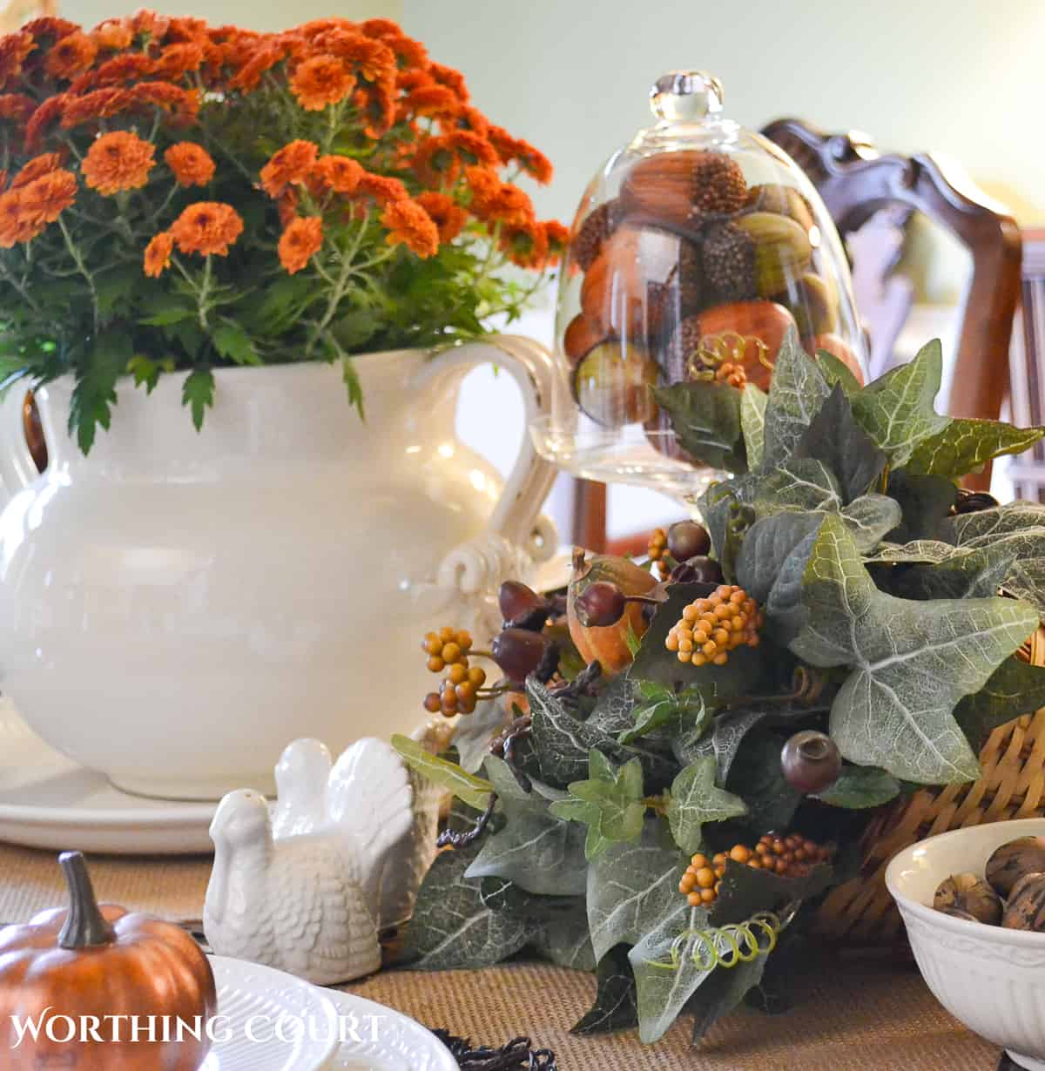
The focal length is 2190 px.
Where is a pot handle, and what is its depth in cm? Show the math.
Location: (529, 461)
Edges: (493, 338), (540, 560)
Span in pixels = sqrt((540 - 493)**2 + (560 - 338)**2) = 227 px
True span ~ 12.2 cm
Distance = focal length * true span / span in pixels = 2190 * 12.2 / 227 = 117.7 cm
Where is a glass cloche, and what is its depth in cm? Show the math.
Location: (687, 296)
Edges: (626, 482), (742, 129)
Span in pixels = sqrt((742 - 626)**2 + (482 - 129)**2) = 372 px
True span ~ 18.7 cm
Distance = focal length * true span / span in pixels = 2190 * 18.7 / 372 = 110.1 cm
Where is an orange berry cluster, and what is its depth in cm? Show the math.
Location: (756, 858)
Edges: (679, 884), (832, 847)
Span in pixels = sqrt((832 - 679)**2 + (884 - 847)**2) = 157 px
True span ~ 5.8 cm
Distance = focal length * true span / span in pixels = 2190 * 5.8 / 157 = 80.9 cm
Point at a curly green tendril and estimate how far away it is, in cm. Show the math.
Location: (724, 944)
Edges: (650, 962), (783, 927)
Span in pixels = sqrt((783 - 650)**2 + (962 - 927)**2) = 138 px
True span ~ 5.0 cm
Distance = focal length * true span / span in pixels = 2190 * 5.0 / 138 = 79.3 cm
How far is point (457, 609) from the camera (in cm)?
112.7
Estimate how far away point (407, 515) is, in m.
1.132
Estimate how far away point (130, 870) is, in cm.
106.4
